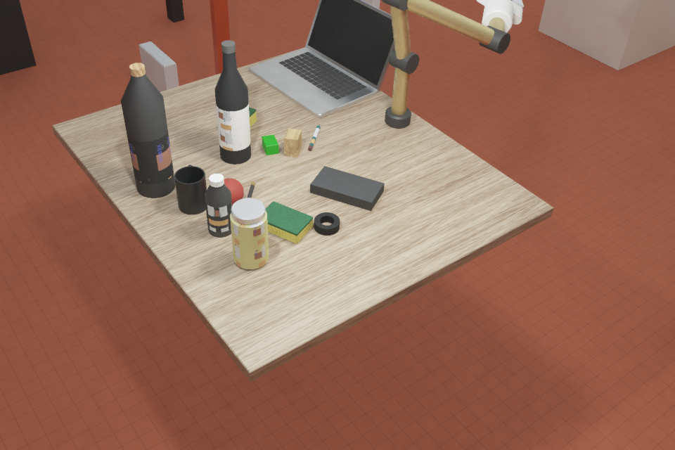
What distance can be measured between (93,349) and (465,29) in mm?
1554

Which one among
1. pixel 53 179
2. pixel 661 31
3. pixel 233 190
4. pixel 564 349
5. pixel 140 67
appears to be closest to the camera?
pixel 140 67

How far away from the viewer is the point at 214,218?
1.52 meters

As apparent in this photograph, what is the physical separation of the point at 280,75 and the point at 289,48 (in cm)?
201.5

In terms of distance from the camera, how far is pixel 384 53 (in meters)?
2.00

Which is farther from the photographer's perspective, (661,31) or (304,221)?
(661,31)

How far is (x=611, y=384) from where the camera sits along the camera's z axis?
2345 millimetres

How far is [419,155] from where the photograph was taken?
1819 millimetres

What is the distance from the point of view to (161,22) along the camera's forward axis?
4202 mm

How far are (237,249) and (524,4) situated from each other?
370.6 centimetres

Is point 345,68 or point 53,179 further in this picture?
point 53,179

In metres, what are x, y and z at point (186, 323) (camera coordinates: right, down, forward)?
(-0.516, 0.336, 2.476)

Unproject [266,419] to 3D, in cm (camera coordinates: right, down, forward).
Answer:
(-21.7, 59.0, 219.7)

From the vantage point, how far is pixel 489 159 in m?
3.28

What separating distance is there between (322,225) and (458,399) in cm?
98.5

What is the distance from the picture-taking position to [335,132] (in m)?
1.88

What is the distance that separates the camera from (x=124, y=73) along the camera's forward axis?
374.0 cm
